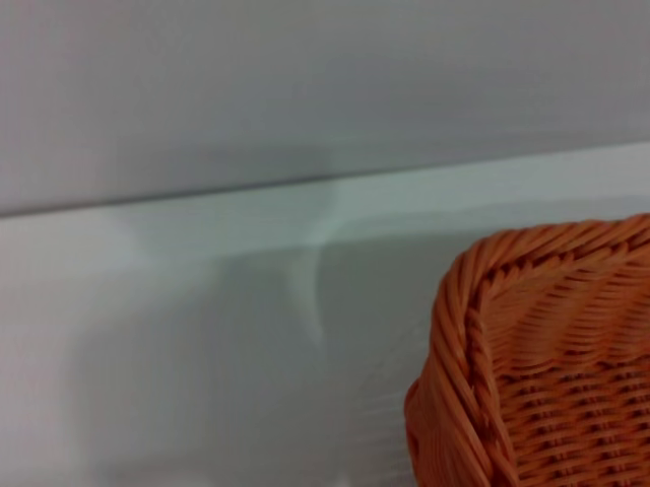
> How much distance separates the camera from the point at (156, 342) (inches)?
Around 12.0in.
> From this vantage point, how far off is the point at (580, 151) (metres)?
Around 0.375m.
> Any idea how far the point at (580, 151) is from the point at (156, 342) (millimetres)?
Around 268mm.
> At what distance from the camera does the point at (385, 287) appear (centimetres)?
Around 32.4cm.
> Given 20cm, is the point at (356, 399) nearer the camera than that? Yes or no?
No.
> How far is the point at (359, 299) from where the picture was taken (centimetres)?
Around 31.9cm.
